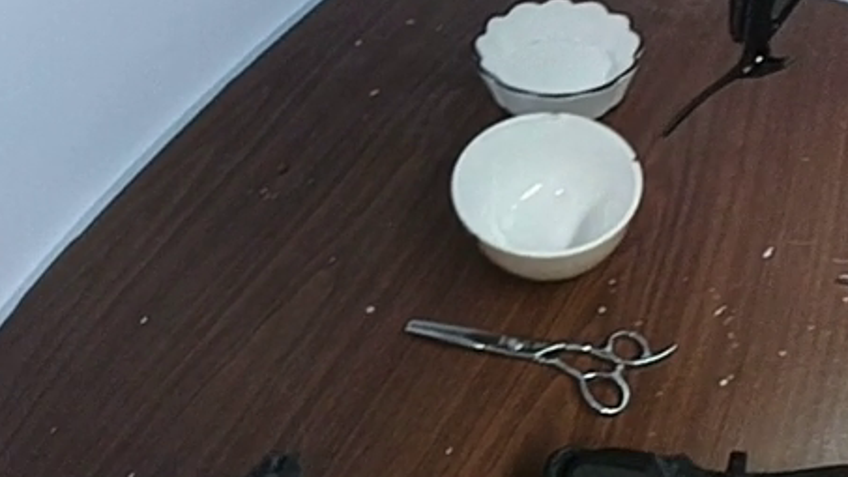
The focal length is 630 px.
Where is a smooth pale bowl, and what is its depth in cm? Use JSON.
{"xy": [547, 184], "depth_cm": 43.5}
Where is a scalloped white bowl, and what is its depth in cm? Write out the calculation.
Location: (558, 53)
Edge pixels: (475, 52), (636, 60)
Size in the image = √((636 - 475)² + (60 - 52)²) = 161 px
True size ≈ 13.4 cm
Distance from the camera = focal length · true size / size in the image = 630 · 13.4 / 161 = 52.4 cm
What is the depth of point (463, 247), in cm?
43.5
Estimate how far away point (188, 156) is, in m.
0.542
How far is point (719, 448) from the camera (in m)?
0.313
